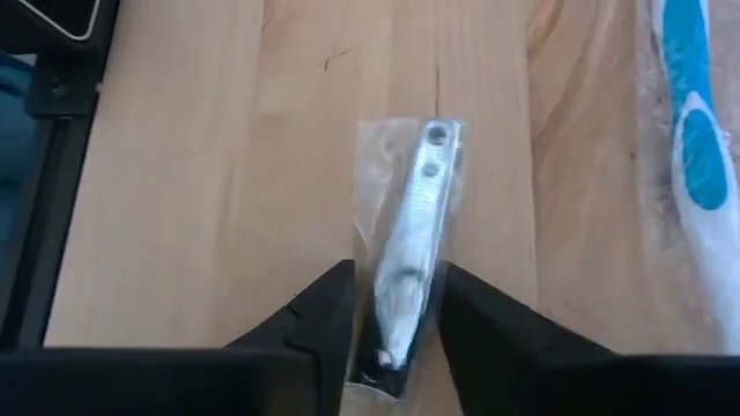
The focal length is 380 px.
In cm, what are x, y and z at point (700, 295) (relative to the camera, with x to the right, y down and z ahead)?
(8.8, 2.3, 9.8)

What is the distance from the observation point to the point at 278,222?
0.11m

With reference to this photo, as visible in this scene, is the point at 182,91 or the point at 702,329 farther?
the point at 182,91

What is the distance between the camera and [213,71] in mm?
120

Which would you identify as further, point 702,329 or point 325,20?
point 325,20

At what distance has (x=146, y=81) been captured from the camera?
0.398 ft

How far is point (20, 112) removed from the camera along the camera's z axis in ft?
0.39

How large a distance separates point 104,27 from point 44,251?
74 millimetres

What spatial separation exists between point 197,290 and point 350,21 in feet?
0.31

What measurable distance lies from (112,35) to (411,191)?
115mm

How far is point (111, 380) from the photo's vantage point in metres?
0.03

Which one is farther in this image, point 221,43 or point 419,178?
point 221,43

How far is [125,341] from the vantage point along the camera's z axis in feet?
0.35

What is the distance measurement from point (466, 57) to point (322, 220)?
0.07 meters

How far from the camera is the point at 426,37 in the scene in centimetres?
11.8

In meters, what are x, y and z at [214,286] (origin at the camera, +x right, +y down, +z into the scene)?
(-0.043, 0.021, 0.106)

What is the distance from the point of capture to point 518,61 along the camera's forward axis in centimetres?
11.4
